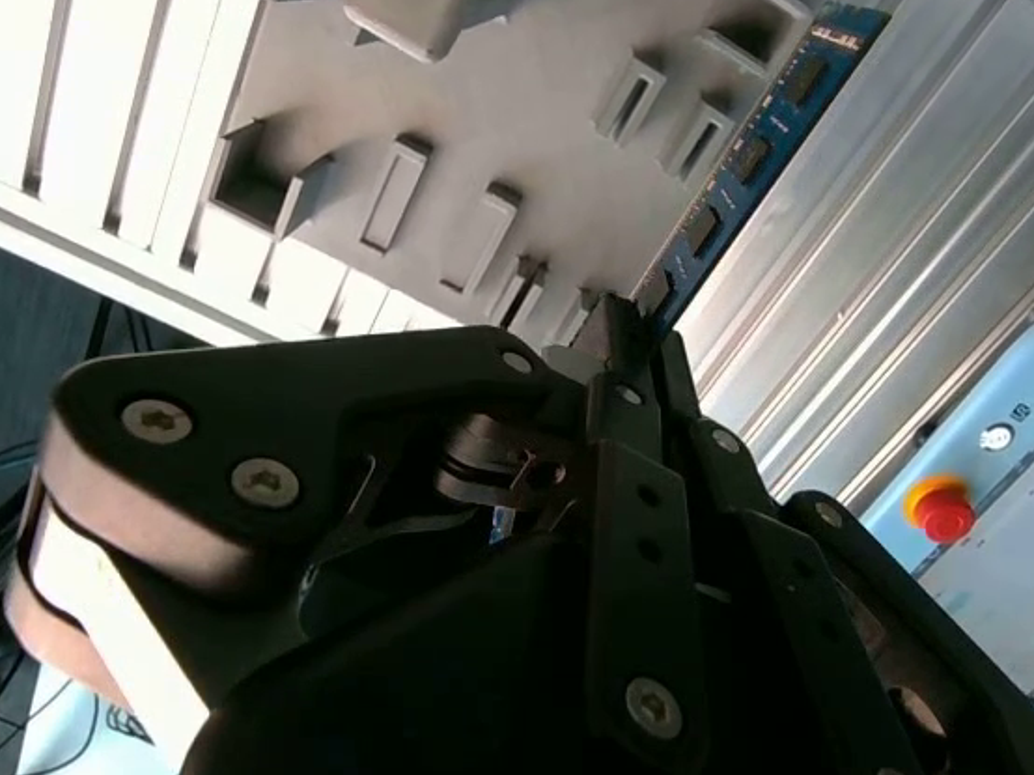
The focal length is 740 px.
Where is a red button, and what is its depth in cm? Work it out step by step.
Pixel: (945, 512)
Opposite edges: (932, 491), (956, 540)
Size in pixels = sqrt((956 - 932)^2 + (540 - 491)^2) = 55 px
Real size: about 2.9 cm
Depth = focal length * real size / size in pixels = 740 * 2.9 / 55 = 39.0 cm
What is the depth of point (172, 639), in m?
0.067
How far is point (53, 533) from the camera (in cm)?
7.8
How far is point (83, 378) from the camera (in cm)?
7.6
